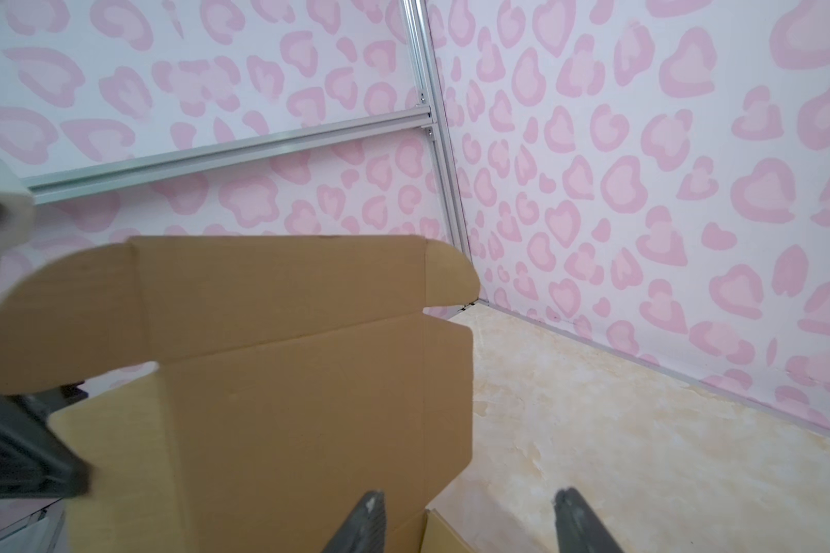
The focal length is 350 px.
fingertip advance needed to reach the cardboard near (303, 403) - 3.5 inches.
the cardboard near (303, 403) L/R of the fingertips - Left.
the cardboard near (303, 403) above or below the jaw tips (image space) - Above.
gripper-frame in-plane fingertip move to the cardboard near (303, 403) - 3.5 inches left / 1.6 inches down.
